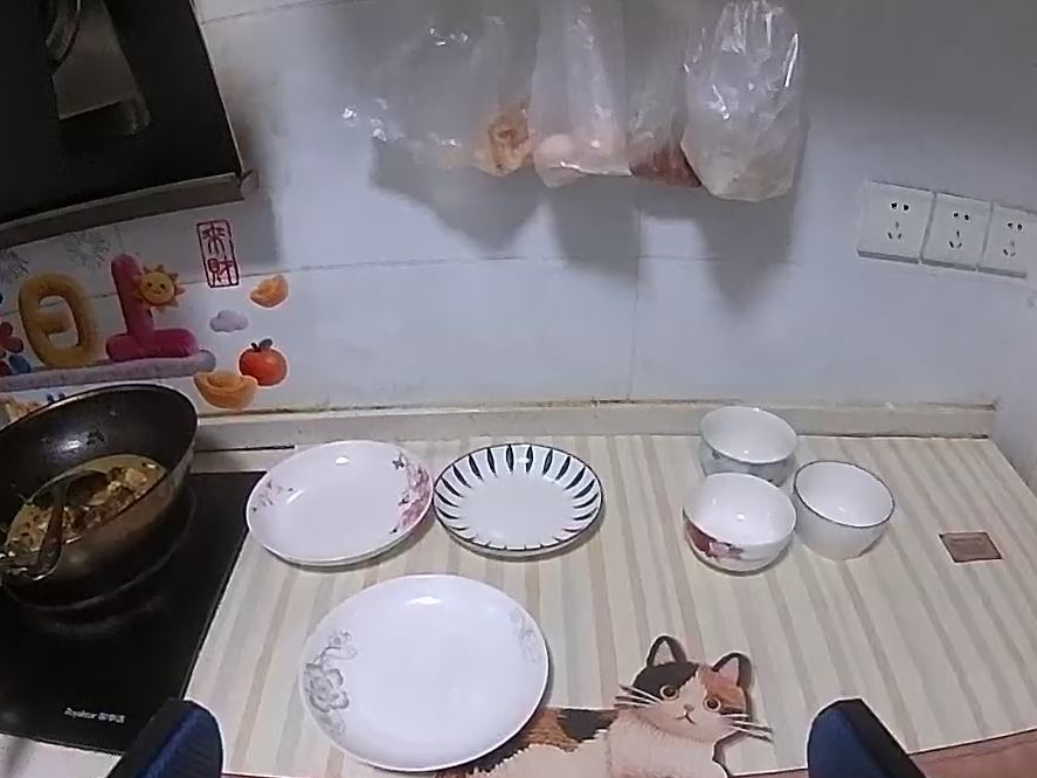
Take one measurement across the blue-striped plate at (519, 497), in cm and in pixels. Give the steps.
Actual span ≈ 18.5 cm
Edge pixels: (433, 500), (605, 500)
Span in the image = 605 − 433 = 172 px
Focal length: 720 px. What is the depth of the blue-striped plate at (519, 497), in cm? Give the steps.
Distance = focal length × actual span ÷ span in the image = 720 × 18.5 ÷ 172 = 77.4 cm
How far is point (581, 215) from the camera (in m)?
0.710
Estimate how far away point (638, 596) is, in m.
0.669
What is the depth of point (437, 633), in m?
0.637
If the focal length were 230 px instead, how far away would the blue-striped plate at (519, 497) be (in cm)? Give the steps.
Distance = focal length × actual span ÷ span in the image = 230 × 18.5 ÷ 172 = 24.7 cm
